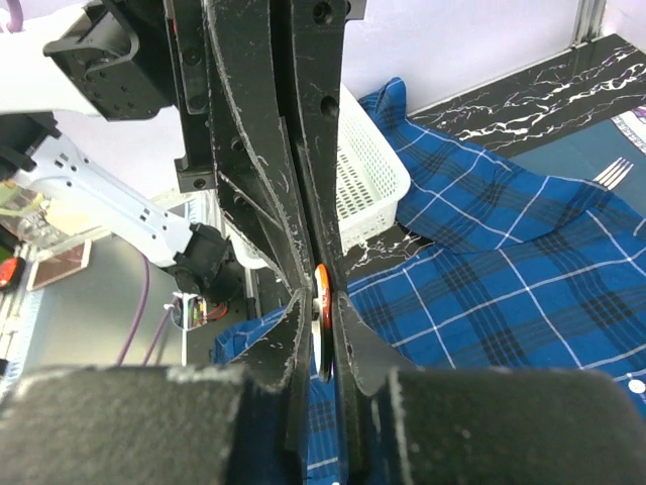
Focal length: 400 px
Q: How far must I push the gripper forward so the fingertips line up with the plaid cloth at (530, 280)? No need to be exact. Answer in a sentence.
A: The along-axis distance from the fingertips to the plaid cloth works out to 20 centimeters.
Q: Say whether the arm needs to shift left or right to align with the plaid cloth. Answer in a sentence.
A: To center on the plaid cloth, the arm must translate right.
